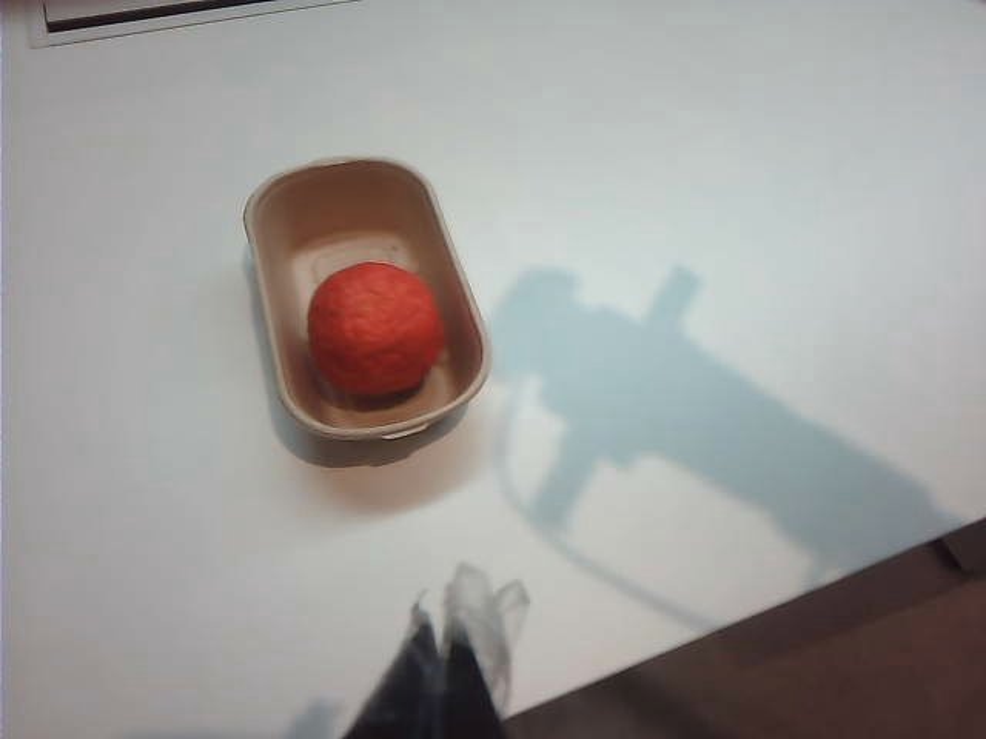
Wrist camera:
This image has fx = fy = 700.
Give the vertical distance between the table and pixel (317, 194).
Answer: 1.4 inches
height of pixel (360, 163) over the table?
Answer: 2.0 inches
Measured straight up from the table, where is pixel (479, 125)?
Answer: 0.0 inches
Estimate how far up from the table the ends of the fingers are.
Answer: 11.0 inches
